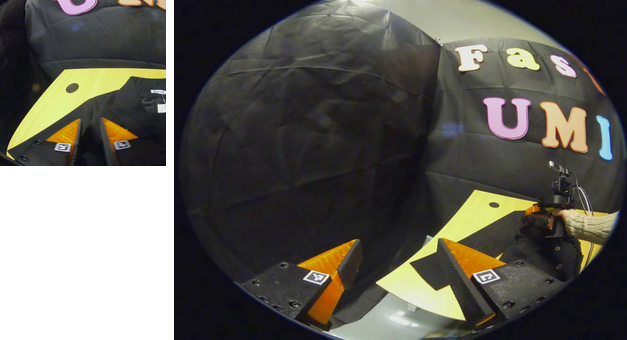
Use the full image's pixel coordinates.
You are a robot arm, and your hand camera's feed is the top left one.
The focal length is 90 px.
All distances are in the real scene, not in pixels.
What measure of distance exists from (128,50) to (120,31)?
0.124 meters

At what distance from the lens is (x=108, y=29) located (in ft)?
1.242

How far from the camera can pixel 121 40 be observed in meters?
0.388

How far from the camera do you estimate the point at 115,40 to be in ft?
1.322

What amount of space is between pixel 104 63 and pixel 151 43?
1.053ft

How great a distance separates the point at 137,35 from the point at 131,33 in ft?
0.103

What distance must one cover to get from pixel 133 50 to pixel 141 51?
44mm

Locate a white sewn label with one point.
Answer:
(158, 91)

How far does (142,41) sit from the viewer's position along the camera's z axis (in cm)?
32.9

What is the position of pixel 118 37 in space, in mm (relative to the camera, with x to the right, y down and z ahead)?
(178, -272, 383)

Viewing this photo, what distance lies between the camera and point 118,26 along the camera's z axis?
339mm

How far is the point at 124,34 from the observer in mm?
356

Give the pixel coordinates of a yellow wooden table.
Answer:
(95, 83)

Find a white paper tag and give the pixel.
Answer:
(164, 108)

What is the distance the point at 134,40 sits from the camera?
1.151 feet

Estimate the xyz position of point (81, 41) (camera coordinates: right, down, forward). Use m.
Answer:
(-0.010, -0.293, 0.503)

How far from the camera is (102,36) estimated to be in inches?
16.74
